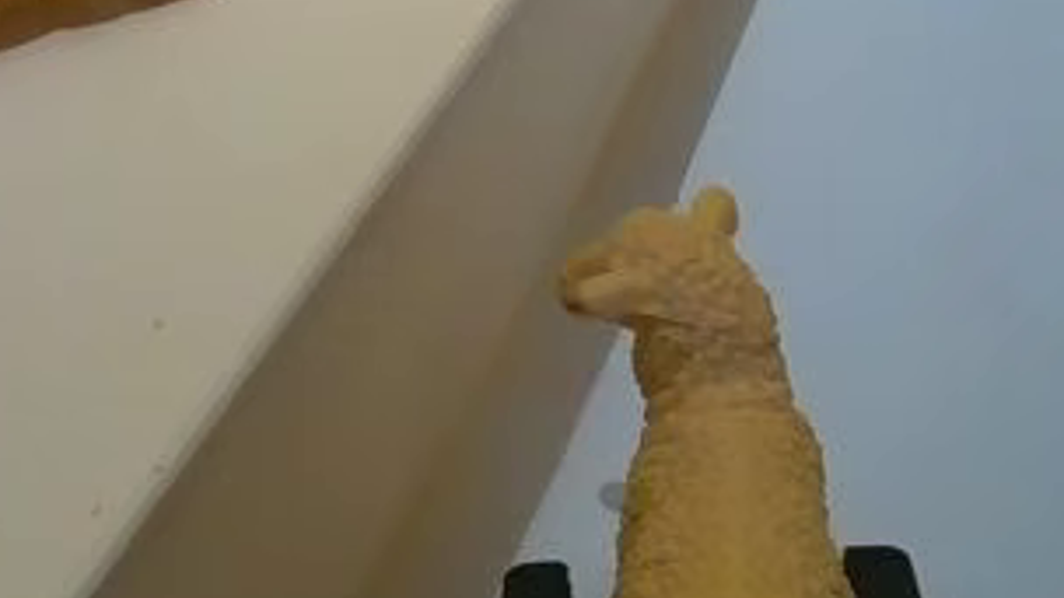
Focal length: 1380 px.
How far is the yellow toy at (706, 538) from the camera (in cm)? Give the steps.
True span ≈ 2.6 cm
Edges: (618, 544), (831, 531)
Span in pixels = √((831 − 618)² + (544 − 531)²) = 213 px
Depth = focal length × true span / span in pixels = 1380 × 2.6 / 213 = 16.8 cm
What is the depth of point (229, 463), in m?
0.135
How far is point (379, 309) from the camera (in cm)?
16.6
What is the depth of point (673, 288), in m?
0.177
